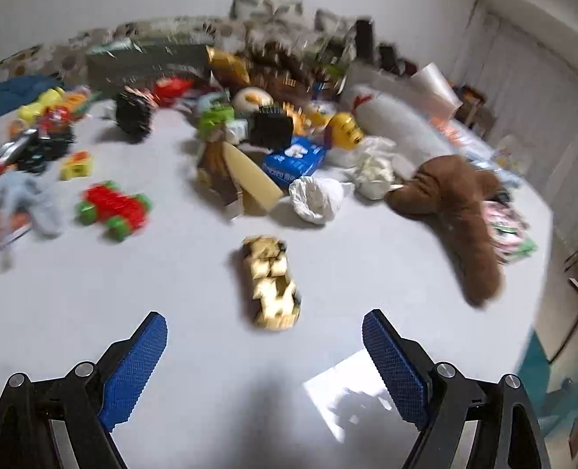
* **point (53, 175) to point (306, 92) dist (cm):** 34
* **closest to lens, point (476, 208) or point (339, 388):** point (339, 388)
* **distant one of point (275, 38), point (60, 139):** point (275, 38)
